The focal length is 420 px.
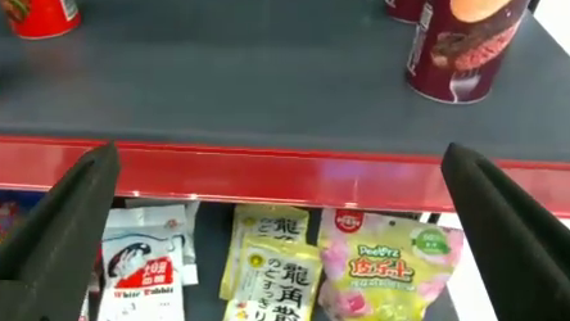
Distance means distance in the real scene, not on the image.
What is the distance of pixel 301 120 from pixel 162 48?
171 mm

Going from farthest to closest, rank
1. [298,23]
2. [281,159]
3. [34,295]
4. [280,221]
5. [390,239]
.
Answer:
[280,221]
[390,239]
[298,23]
[281,159]
[34,295]

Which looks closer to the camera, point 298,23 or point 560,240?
point 560,240

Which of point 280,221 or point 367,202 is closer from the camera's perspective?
point 367,202

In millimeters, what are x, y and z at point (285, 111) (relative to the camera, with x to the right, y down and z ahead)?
(-1, -37, 324)

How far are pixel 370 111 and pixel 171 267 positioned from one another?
46.3 cm

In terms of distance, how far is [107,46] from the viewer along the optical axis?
396 millimetres

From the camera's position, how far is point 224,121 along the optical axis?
310 millimetres

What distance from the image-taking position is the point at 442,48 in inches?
12.55

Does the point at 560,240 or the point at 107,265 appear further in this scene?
the point at 107,265

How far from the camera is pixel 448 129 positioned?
318 mm

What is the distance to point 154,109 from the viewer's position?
1.043 ft

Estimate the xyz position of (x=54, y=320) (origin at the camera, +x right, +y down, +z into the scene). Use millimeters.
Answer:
(-46, 32, 79)

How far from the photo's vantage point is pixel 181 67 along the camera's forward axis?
0.370 metres

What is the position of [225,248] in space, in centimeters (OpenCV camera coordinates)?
(-10.9, 15.7, 74.1)

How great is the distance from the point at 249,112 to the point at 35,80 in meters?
0.192

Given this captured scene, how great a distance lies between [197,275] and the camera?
26.52 inches

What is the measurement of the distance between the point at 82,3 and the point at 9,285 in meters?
0.491

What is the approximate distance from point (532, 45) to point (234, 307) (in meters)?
0.504

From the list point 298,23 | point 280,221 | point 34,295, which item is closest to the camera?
point 34,295

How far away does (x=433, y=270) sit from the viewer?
56.4 cm

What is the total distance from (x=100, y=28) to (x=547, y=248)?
441 mm

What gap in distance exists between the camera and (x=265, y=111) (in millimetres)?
323
